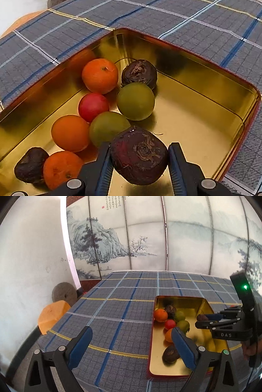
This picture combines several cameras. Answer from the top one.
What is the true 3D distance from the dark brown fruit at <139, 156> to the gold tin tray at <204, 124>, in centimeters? Best guess: 10.2 centimeters.
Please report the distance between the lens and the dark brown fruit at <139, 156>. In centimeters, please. Roughly 10.1 centimeters from the viewpoint.
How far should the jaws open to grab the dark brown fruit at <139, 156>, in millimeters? Something like 35 millimeters.
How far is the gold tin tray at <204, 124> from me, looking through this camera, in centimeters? I'd estimate 18.1 centimeters.
